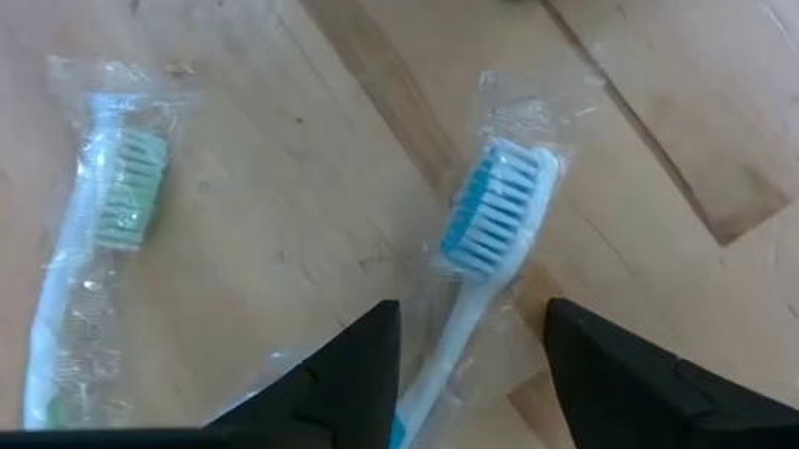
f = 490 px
### Is it wrong to say the wrapped blue-bristled toothbrush at [476, 260] isn't to the right of the wrapped green-bristled toothbrush at [100, 268]?
yes

### In the camera's view, would moving the gripper a little to the right bring it sideways nearer to the wrapped green-bristled toothbrush at [100, 268]?
no

